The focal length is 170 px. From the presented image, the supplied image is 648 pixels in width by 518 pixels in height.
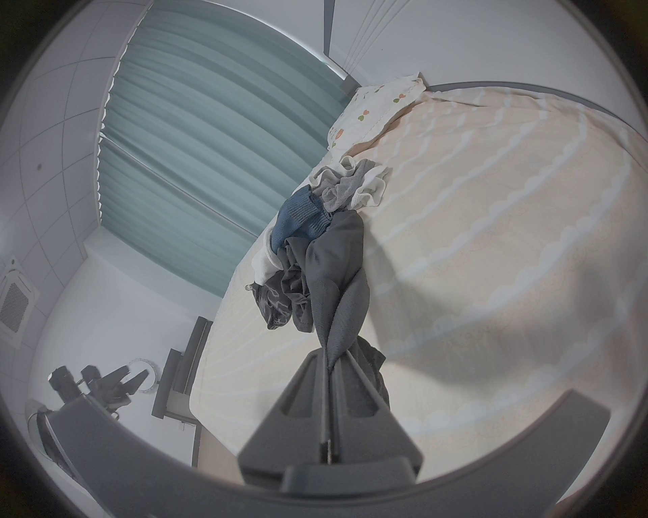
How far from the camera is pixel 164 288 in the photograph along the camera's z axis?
7.033 ft

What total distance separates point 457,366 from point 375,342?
3.65 inches

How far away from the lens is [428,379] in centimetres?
12.1

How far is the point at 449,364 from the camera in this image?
0.375 ft

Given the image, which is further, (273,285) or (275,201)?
(275,201)

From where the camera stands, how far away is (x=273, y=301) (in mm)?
391

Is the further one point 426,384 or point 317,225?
point 317,225

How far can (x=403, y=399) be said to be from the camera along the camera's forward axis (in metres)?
0.13

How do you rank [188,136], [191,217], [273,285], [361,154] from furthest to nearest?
1. [191,217]
2. [188,136]
3. [361,154]
4. [273,285]

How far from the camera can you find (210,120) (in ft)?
3.56

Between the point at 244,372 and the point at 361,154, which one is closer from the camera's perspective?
the point at 244,372

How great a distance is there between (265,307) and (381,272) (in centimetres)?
30.3

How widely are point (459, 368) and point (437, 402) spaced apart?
0.03 m

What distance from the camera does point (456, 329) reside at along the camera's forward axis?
4.94 inches

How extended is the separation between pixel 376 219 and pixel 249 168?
156.1 centimetres

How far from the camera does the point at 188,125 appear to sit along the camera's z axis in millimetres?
1069

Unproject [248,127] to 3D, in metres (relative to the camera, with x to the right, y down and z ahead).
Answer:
(-0.627, -1.095, 1.184)

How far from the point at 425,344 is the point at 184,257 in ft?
9.56

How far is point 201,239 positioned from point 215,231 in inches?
10.96

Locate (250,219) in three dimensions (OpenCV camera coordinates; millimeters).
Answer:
(-789, -433, 1797)

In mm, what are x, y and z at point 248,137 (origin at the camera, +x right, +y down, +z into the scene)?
(-635, -1037, 1236)

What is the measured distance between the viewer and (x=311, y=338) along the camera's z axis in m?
0.28

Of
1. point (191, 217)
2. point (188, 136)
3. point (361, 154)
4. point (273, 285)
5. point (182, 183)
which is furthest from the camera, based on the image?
point (191, 217)
